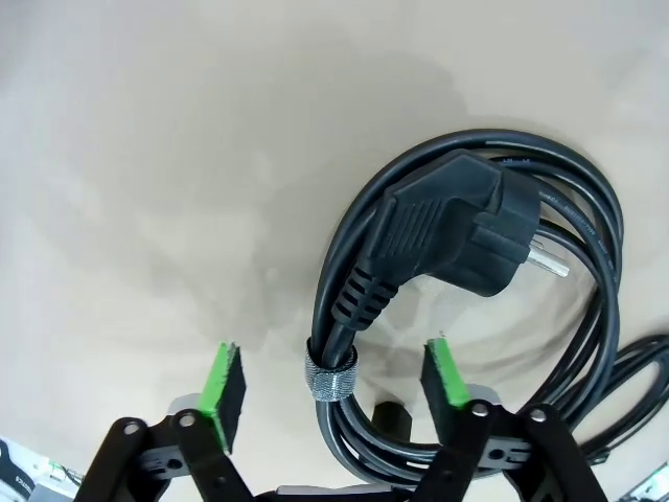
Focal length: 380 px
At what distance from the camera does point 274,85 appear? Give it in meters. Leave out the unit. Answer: 0.104
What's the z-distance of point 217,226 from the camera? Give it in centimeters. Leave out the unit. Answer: 12.8
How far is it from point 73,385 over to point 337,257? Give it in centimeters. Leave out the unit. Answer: 17.6
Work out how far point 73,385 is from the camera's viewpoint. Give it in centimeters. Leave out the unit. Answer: 17.4
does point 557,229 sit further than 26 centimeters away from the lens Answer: Nope.
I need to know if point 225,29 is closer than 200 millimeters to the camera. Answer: Yep.
